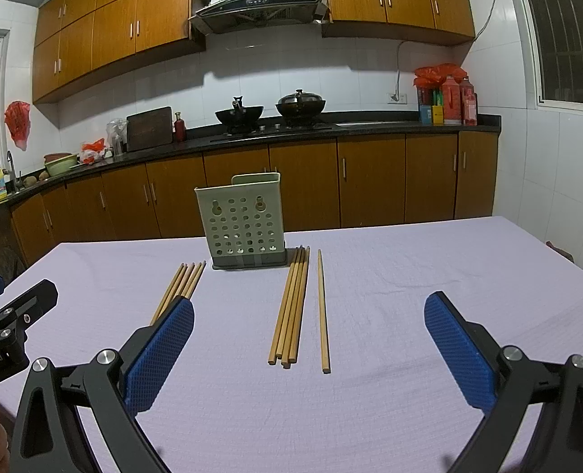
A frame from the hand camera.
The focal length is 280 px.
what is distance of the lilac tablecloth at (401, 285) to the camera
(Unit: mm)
roughly 389 mm

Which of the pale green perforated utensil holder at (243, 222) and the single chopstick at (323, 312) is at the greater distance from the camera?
the pale green perforated utensil holder

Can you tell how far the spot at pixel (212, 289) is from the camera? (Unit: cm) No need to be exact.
roughly 43 cm

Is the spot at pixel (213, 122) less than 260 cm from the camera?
yes

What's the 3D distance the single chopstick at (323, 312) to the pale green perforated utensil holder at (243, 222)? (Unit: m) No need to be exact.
roughly 0.19 m

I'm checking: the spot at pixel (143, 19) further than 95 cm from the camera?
yes

